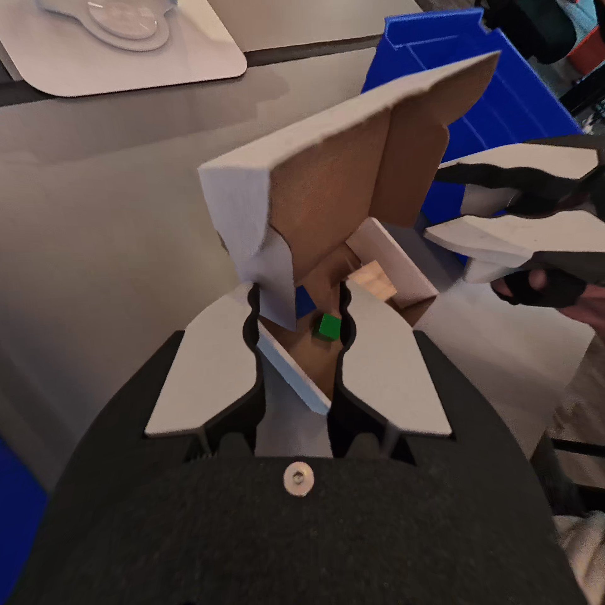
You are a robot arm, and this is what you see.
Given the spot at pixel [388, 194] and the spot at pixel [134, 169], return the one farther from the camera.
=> The spot at pixel [134, 169] is further away.
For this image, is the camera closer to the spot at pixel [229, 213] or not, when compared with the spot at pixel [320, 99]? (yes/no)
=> Yes
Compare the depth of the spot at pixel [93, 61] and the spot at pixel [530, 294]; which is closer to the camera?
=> The spot at pixel [530, 294] is the nearer one.
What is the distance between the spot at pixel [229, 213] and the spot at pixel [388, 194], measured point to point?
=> The distance is about 13.0 centimetres.
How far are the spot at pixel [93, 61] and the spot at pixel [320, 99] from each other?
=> Looks like 25.3 centimetres.
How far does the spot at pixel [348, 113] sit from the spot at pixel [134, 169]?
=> Straight line: 23.1 centimetres.
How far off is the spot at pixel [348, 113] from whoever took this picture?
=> I'd estimate 10.1 centimetres.
